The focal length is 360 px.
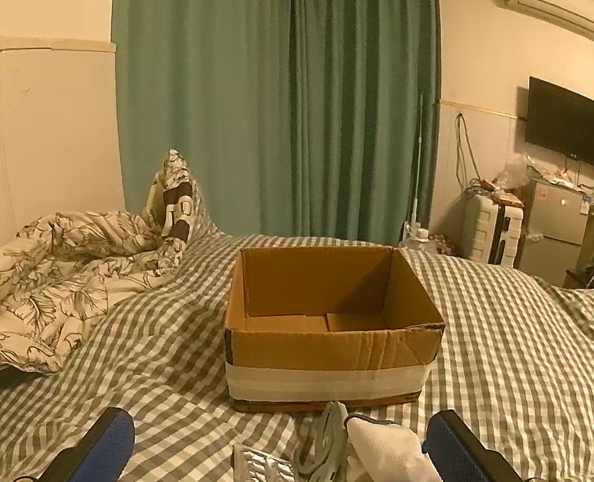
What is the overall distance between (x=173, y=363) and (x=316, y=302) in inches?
8.65

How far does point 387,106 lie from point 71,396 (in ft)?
7.39

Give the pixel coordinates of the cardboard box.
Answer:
(331, 331)

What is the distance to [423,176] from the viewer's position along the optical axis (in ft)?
7.18

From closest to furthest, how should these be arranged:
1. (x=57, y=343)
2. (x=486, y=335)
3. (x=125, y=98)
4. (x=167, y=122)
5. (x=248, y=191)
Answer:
1. (x=57, y=343)
2. (x=486, y=335)
3. (x=125, y=98)
4. (x=167, y=122)
5. (x=248, y=191)

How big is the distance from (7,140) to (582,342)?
1.04 meters

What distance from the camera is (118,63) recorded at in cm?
73.8

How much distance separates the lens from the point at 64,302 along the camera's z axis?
1.510 ft

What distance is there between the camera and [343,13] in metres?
2.01

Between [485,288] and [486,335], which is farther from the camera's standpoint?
[485,288]

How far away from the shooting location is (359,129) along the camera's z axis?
86.48 inches

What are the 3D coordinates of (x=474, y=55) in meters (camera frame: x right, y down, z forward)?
(1.102, -1.227, 1.827)

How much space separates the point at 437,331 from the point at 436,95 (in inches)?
82.65

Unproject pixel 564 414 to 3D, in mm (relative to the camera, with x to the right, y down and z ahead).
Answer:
(331, 187, 302)

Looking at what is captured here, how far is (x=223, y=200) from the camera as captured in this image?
4.694 ft

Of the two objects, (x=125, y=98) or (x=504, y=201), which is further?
(x=504, y=201)

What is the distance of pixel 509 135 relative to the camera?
1.89m

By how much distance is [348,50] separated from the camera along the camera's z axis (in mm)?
2076
